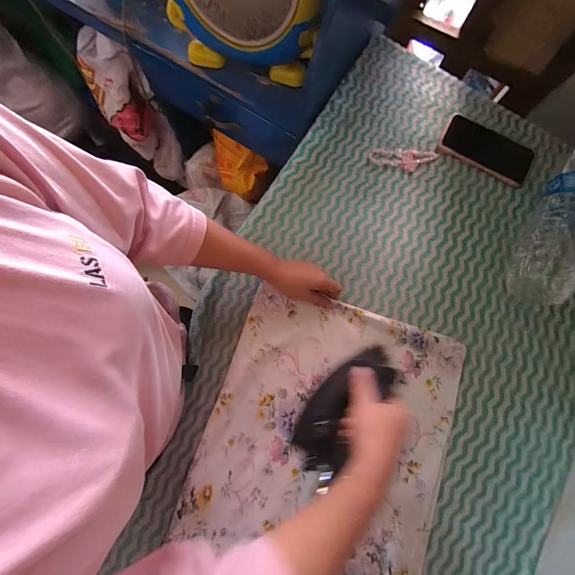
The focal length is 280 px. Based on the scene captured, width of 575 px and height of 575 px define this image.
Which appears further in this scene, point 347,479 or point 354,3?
point 354,3

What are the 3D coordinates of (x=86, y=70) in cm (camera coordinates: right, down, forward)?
(-47.1, -50.9, 65.4)

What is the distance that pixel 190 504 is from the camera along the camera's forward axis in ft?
1.301

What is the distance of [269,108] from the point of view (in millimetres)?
539

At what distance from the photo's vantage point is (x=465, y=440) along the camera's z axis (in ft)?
1.378

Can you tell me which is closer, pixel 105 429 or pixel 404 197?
pixel 105 429

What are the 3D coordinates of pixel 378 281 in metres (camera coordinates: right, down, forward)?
(0.154, -0.009, 0.471)

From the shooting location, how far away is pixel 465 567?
38.8 cm

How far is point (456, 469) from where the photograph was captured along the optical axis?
41.2 cm

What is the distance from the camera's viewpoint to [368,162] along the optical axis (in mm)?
505

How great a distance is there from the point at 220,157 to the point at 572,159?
0.773m

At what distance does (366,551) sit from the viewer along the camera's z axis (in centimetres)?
39.0

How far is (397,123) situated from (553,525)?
67.7 cm

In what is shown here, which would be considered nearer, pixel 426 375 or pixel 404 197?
pixel 426 375

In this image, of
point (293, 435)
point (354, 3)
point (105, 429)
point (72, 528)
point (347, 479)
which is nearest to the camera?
point (72, 528)

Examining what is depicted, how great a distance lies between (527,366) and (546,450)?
11.9 cm

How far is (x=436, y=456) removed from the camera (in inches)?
16.29

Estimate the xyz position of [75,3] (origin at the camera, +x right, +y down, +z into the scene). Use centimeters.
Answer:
(-41.2, -55.0, 54.1)

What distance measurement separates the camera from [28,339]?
0.510ft

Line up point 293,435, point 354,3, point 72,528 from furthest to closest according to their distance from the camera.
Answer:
point 354,3, point 293,435, point 72,528

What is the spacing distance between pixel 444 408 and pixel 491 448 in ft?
0.279

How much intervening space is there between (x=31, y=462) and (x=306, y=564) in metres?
0.226

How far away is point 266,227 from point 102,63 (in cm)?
53.9
